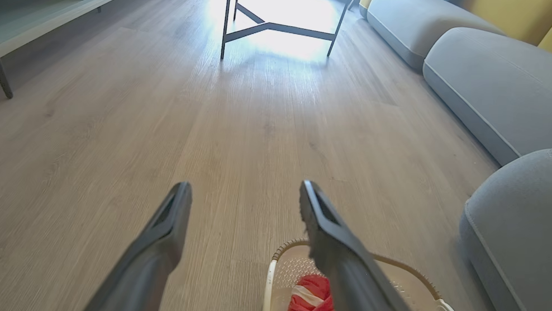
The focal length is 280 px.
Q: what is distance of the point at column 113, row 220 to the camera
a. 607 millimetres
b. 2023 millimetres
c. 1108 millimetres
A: a
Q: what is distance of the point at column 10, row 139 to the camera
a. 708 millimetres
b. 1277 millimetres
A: a
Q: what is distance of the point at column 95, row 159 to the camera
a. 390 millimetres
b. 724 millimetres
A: b
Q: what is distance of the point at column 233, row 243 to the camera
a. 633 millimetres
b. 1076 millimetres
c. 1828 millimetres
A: a
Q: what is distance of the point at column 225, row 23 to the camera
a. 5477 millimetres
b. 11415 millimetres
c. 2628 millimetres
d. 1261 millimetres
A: d
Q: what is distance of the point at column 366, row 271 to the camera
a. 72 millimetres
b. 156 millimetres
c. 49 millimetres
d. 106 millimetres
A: a
